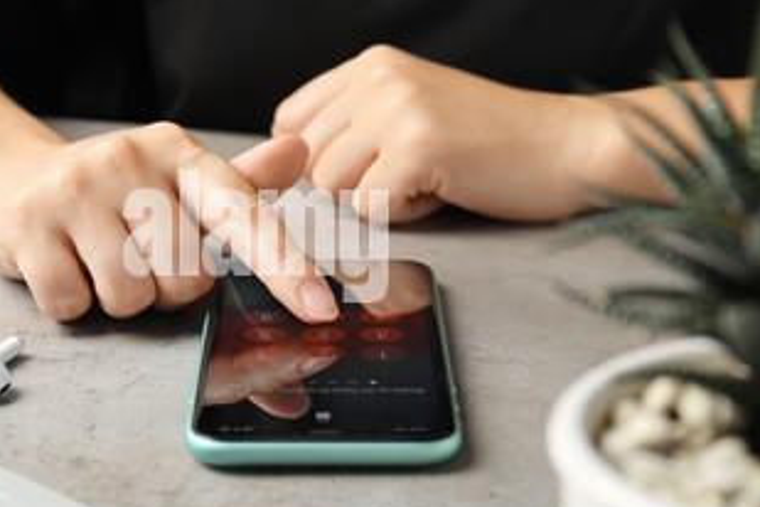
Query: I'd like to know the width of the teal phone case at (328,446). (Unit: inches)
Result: 3.0 inches.
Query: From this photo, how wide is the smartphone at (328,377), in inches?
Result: 3.0 inches.
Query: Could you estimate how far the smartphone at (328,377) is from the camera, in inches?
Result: 26.7 inches.
